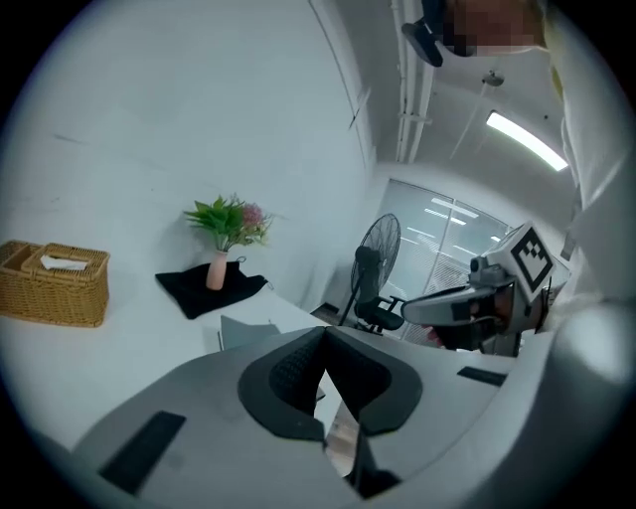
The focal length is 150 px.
What is the direct line distance between the point at 348,227 and the black cloth at 207,300 (m)? 1.9 metres.
What is the distance between the point at 283,267 and the point at 408,159, measured point to point (m)? 2.5 metres.
Which has the larger distance to the camera, the point at 401,229 or the point at 372,244? The point at 401,229.
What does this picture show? A fisheye view past a gripper shows a white table against a white wall, with a woven basket, a vase of flowers on a black cloth, and a fan, an office chair, a second gripper device and part of a person beyond.
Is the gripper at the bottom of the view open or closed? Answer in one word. Closed
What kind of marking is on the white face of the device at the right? A black-and-white square marker pattern
From this vantage point, how far off is the black cloth at 207,300 (m)? 0.3 metres.
